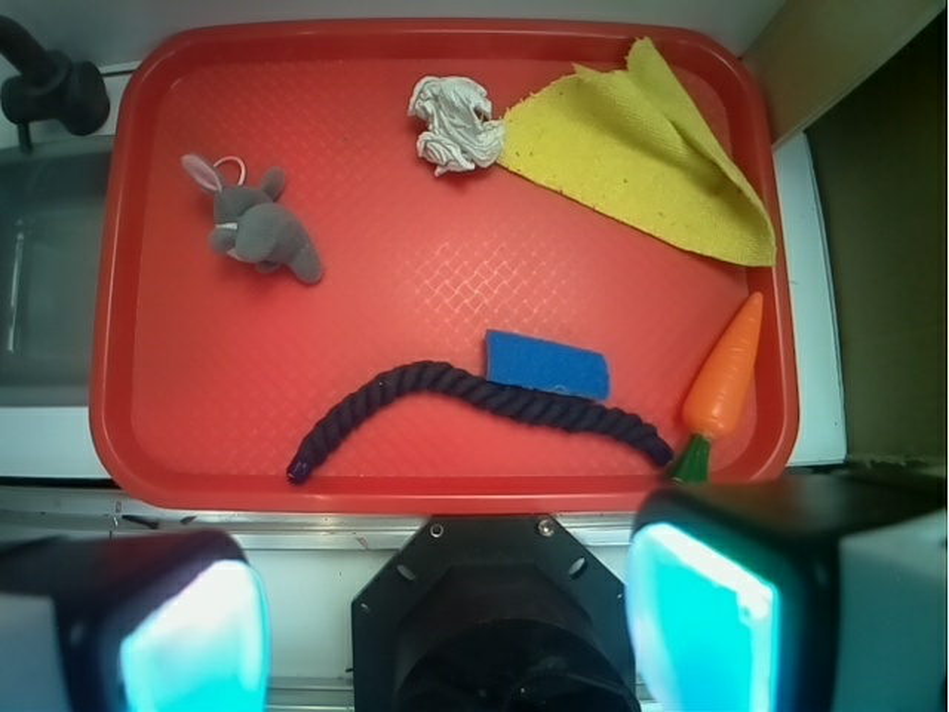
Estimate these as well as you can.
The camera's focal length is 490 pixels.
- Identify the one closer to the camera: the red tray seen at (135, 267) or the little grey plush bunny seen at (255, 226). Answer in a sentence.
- Between the red tray seen at (135, 267) and the little grey plush bunny seen at (255, 226), the one that comes first in depth is the little grey plush bunny.
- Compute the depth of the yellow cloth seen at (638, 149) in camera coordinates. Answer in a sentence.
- The camera depth at the yellow cloth seen at (638, 149) is 30.3 centimetres.
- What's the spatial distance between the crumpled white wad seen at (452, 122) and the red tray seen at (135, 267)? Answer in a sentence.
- Going straight from the crumpled white wad seen at (452, 122) to the red tray seen at (135, 267) covers 21.1 centimetres.
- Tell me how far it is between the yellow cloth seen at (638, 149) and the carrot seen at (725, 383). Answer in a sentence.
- The distance of the yellow cloth seen at (638, 149) from the carrot seen at (725, 383) is about 15.5 centimetres.
